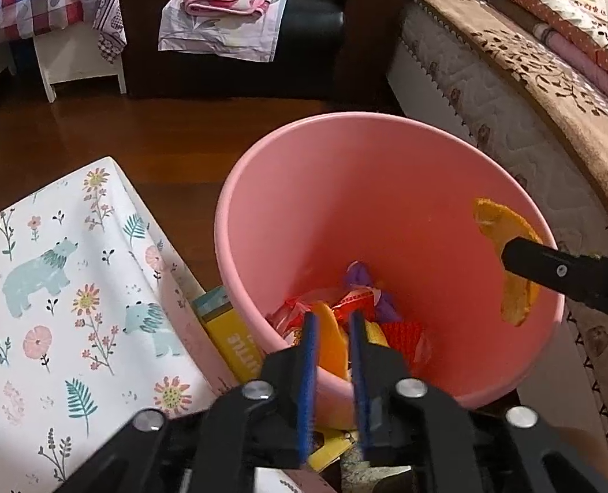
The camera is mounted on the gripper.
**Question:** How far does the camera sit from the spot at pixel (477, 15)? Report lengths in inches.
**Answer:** 28.2 in

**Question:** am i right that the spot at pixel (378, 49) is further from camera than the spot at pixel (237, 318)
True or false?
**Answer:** true

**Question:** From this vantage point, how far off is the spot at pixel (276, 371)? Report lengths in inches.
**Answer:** 3.5 in

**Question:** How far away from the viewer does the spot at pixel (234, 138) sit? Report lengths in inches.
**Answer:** 41.3 in

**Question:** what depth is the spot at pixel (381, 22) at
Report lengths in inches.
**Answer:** 37.5 in

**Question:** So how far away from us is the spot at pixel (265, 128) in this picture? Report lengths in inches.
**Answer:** 42.8 in

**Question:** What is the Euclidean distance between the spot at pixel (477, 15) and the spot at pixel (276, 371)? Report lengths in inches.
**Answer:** 39.8 in

